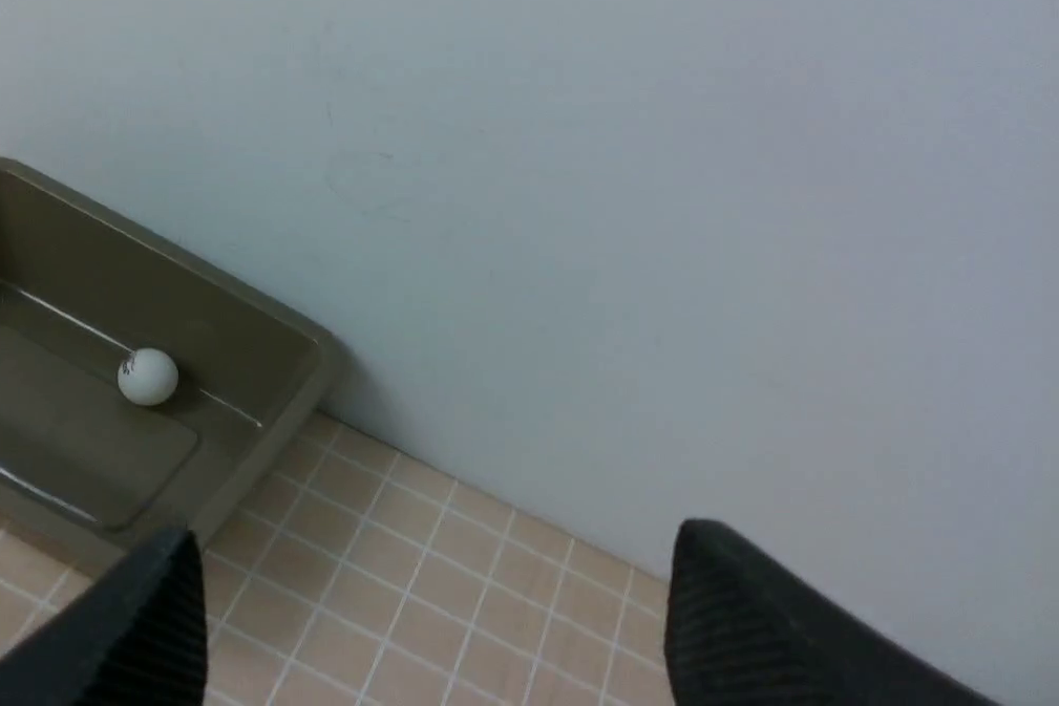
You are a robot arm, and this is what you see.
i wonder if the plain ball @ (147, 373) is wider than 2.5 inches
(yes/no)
No.

